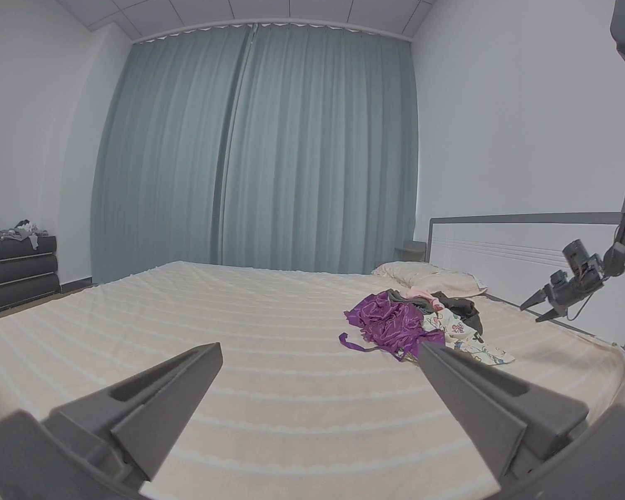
> Determine the distance from the spot at pixel column 187, row 65 to the spot at pixel column 200, row 136. Answer in m. Return JSON.
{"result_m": 0.92}
> how far is it the spot at pixel column 221, row 254 to the spot at pixel column 253, row 93
Answer in m. Return JSON.
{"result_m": 1.48}
> What's the distance from my viewpoint to the spot at pixel column 221, row 254, in m? Return JSON.
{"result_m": 1.77}
> What distance separates the spot at pixel column 187, row 65 from the camera, in m? Return JSON.
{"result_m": 1.56}
> does the spot at pixel column 269, row 309 exceed 0.4 m in distance from the camera
Return JSON.
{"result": true}
> Checking: how far is the spot at pixel column 342, row 68 from the spot at pixel column 495, row 253, in m? Return JSON.
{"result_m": 2.05}
> Depth reading at the spot at pixel column 495, row 253, in m? Return JSON.
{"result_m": 0.92}
> Depth to the spot at pixel column 253, row 93, please. Answer in m. Return JSON.
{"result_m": 1.65}
